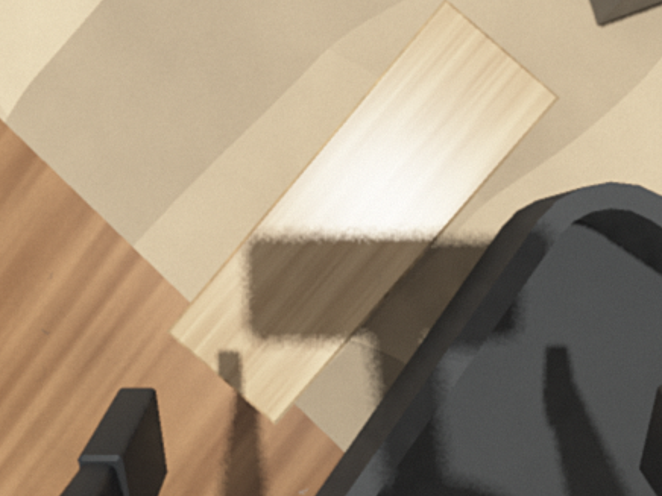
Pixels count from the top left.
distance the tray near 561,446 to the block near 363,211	9 centimeters
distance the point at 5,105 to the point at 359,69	10 centimeters
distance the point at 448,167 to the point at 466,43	3 centimeters
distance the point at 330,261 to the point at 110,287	7 centimeters
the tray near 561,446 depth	17 centimeters
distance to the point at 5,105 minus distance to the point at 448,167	3 centimeters
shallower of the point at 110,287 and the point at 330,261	the point at 330,261
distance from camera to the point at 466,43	15 centimeters
